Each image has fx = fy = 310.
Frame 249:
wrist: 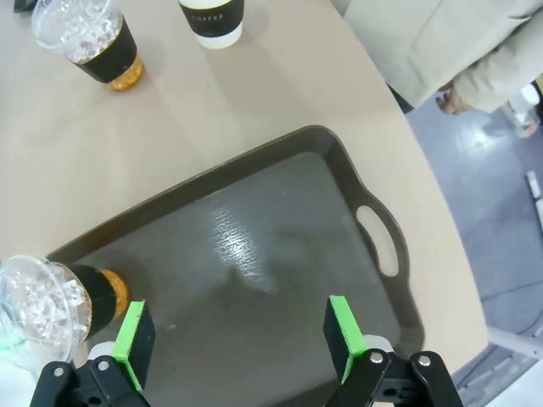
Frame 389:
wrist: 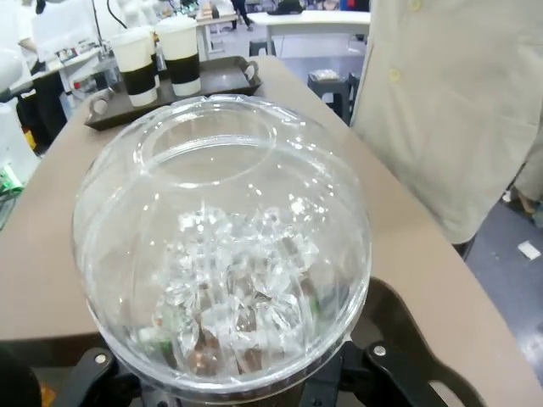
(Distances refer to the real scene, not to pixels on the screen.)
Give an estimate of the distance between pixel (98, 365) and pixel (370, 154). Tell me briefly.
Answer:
Close to 391 mm.
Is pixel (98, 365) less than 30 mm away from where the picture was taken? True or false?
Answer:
False.
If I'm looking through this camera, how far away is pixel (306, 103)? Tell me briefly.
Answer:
About 569 mm.
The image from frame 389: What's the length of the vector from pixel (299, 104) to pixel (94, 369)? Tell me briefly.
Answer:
About 566 mm apart.
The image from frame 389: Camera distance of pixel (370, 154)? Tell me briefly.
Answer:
Somewhere near 391 mm.
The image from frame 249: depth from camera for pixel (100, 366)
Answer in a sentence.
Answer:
Pixel (100, 366) sits about 83 mm away.
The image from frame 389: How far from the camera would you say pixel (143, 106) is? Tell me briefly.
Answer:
Estimated at 570 mm.
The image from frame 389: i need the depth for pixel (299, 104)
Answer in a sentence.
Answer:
It's about 563 mm away.
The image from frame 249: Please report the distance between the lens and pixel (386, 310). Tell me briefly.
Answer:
295 mm or so.
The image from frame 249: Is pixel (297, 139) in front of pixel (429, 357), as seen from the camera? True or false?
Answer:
False.
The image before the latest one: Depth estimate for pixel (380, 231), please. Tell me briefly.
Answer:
Estimated at 306 mm.
